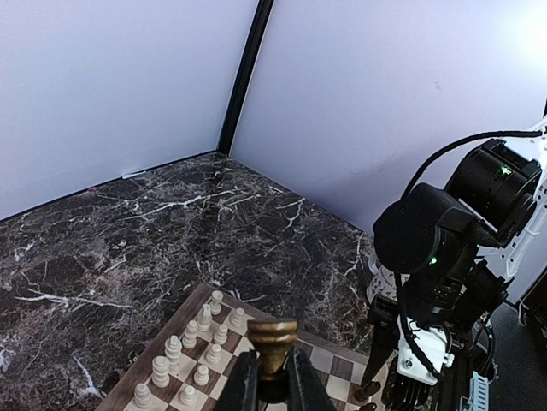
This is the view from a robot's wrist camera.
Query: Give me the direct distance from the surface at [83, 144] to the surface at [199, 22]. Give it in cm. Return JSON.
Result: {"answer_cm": 37.3}
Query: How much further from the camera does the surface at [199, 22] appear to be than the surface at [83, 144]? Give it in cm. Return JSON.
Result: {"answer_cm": 8.5}
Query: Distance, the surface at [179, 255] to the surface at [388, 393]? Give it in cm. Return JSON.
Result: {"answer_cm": 36.2}
